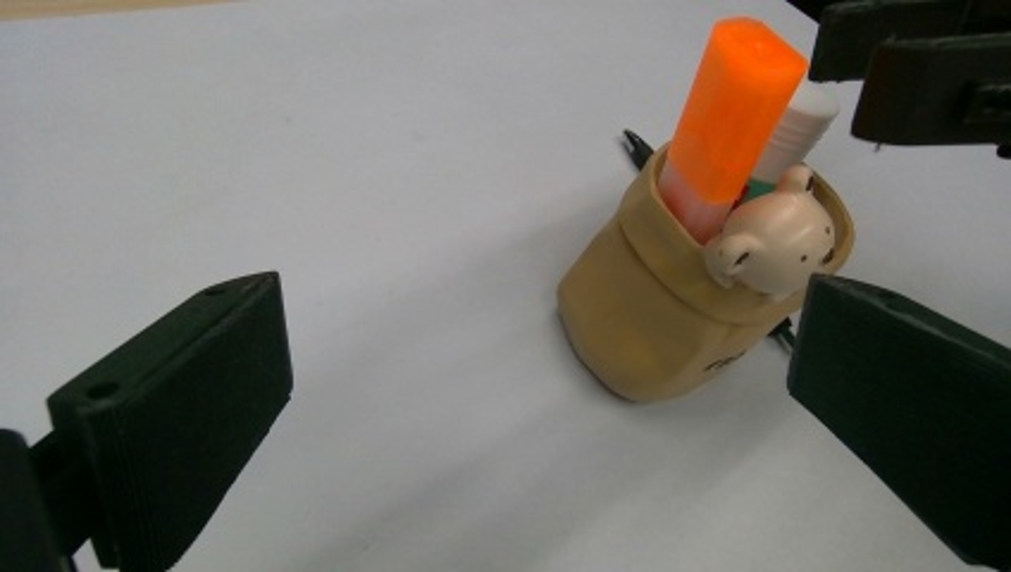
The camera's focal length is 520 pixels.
**How wide does the orange highlighter measure?
A: 7 cm
B: 2 cm
C: 4 cm
D: 1 cm**
B

**I want the one farther from the camera, the orange highlighter or the pen holder.
A: the orange highlighter
B: the pen holder**
B

**Need depth of the cream bear-head charm from the camera.
A: 19 cm
B: 13 cm**
B

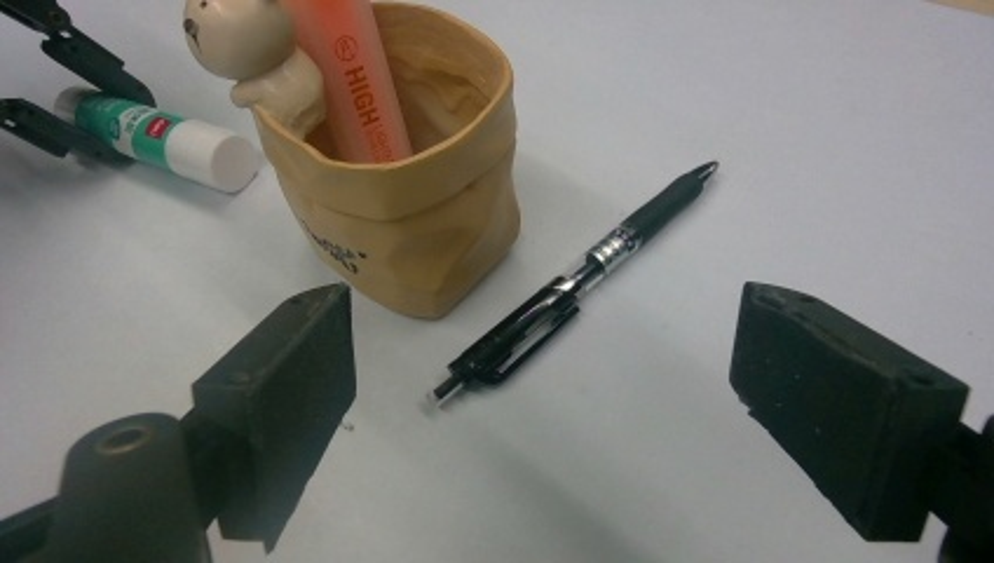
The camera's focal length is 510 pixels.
**How wide does the glue stick at column 184, row 146 measure (centimeters)?**
2 cm.

**I want the one farther from the camera, the glue stick at column 184, row 146 or the orange highlighter.
A: the glue stick
B: the orange highlighter**
A

**Need depth of the black pen from the camera.
A: 17 cm
B: 29 cm**
A

